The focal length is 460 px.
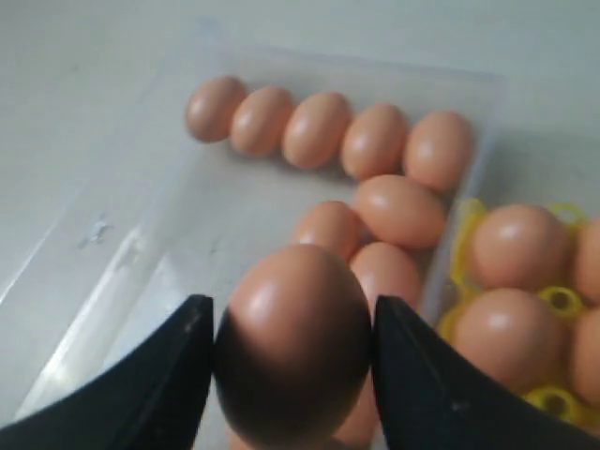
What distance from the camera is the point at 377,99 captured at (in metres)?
0.318

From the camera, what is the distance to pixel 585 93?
0.328 meters

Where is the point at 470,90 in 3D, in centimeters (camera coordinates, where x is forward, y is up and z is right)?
(28.2, 7.0, 10.4)

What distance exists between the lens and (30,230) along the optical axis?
1.285 feet

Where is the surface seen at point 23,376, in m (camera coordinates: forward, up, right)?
(0.321, -0.118, -0.189)

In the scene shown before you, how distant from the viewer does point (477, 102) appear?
28.4cm

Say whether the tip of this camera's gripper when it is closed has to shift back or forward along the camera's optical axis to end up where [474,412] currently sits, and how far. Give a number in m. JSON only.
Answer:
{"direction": "back", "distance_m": 0.051}

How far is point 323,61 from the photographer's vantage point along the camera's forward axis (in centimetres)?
32.0

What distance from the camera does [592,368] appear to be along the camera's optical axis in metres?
0.190

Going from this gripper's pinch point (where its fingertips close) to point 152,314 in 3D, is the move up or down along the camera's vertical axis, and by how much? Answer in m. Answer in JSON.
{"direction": "down", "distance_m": 0.043}

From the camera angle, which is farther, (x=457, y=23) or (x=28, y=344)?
(x=457, y=23)

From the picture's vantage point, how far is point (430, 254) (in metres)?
0.272

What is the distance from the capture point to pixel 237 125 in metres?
0.330

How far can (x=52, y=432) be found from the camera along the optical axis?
61mm

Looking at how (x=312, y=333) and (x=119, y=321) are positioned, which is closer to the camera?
(x=312, y=333)

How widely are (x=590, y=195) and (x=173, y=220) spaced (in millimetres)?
286

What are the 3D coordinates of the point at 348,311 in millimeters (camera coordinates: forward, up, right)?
(111, -25, 12)

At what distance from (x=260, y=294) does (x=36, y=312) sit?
30.3cm

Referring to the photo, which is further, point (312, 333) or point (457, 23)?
point (457, 23)

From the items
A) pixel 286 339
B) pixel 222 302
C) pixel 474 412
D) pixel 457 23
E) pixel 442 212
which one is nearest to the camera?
pixel 474 412

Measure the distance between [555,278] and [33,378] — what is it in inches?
12.98

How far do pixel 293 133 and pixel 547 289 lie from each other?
0.177m

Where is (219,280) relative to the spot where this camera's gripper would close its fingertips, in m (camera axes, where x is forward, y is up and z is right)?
(0.199, -0.020, -0.054)

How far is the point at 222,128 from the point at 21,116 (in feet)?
0.877

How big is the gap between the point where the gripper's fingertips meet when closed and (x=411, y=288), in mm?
137

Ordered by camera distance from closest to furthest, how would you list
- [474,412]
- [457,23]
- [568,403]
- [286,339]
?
[474,412] → [286,339] → [568,403] → [457,23]

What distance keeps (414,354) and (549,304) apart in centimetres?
14.5
